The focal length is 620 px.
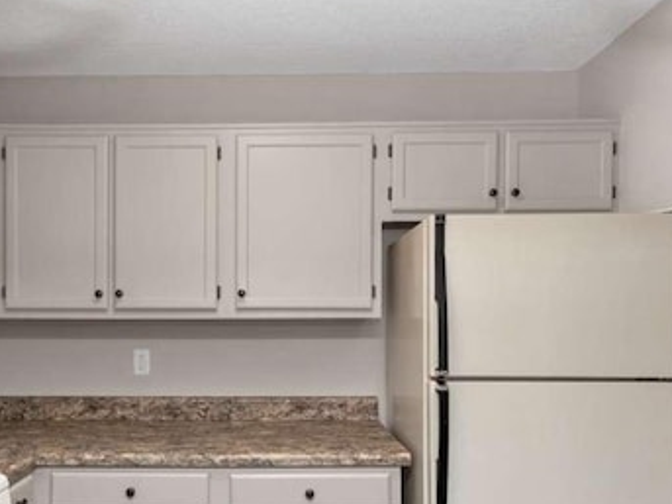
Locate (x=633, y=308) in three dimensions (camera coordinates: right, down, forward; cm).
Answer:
(88, 18, 202)

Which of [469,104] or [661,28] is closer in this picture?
[661,28]

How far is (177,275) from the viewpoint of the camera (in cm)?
235

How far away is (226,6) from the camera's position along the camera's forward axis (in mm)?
2180

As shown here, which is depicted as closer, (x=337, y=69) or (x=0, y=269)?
(x=0, y=269)

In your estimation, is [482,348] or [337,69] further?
[337,69]

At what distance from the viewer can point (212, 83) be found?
2757 millimetres

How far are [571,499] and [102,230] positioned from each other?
1.85 meters

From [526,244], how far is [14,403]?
2114 mm

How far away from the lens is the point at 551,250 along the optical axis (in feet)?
6.58

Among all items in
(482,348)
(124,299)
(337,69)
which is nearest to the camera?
(482,348)

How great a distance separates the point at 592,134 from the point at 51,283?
7.10ft

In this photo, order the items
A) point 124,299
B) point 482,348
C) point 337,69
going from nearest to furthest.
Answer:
1. point 482,348
2. point 124,299
3. point 337,69

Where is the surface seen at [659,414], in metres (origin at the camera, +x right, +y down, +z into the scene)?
(0.96, 0.50, 2.01)

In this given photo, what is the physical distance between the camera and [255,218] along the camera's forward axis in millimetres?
2401

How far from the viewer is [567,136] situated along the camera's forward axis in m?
2.59

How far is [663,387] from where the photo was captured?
79.3 inches

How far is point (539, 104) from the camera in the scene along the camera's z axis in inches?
116

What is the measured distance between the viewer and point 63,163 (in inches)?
91.7

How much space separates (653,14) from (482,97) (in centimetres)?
68

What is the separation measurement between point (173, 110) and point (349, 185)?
888mm

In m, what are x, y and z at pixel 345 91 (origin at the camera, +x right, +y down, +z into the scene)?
(0.03, -0.70, 2.83)

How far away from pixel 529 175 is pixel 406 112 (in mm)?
608
